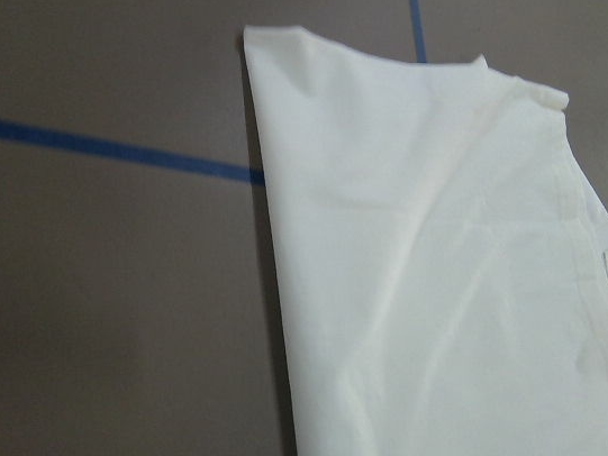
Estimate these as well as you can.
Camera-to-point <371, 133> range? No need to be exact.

Around 32 centimetres.

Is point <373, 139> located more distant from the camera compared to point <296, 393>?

Yes.

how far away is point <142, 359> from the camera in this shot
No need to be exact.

Around 23 centimetres.

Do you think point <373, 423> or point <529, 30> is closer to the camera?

Point <373, 423>.

